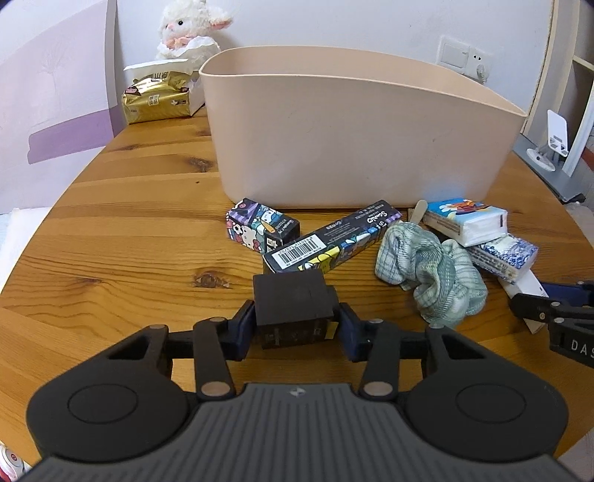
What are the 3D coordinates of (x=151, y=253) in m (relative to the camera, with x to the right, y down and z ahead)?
(-0.117, 0.009, 0.199)

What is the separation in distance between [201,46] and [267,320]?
1.660ft

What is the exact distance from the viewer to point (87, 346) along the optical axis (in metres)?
0.14

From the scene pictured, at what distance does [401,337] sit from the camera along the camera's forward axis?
0.304ft

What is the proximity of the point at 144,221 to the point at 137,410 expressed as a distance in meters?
0.21

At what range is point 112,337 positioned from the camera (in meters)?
0.15

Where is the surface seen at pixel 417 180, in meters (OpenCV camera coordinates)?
(0.099, -0.051, 0.211)

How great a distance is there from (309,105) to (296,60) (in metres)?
0.20

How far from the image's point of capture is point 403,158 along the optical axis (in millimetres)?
193

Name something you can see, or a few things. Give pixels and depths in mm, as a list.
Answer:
- plush lamb [191, 26]: 378 mm
- long black barcode box [332, 242]: 181 mm
- small black box [293, 303]: 134 mm
- gold tissue pack [157, 98]: 371 mm
- green scrunchie [430, 276]: 135 mm
- cartoon box [262, 230]: 188 mm

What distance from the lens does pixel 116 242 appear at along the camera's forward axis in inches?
8.10

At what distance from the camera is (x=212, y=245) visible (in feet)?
0.68

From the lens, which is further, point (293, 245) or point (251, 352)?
point (293, 245)

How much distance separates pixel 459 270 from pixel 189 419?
0.18 m

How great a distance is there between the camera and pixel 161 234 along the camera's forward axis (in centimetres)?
21.4

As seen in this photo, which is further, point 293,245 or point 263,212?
point 263,212

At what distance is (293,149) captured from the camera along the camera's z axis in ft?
0.61

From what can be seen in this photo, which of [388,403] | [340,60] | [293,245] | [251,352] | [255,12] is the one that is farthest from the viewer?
[255,12]
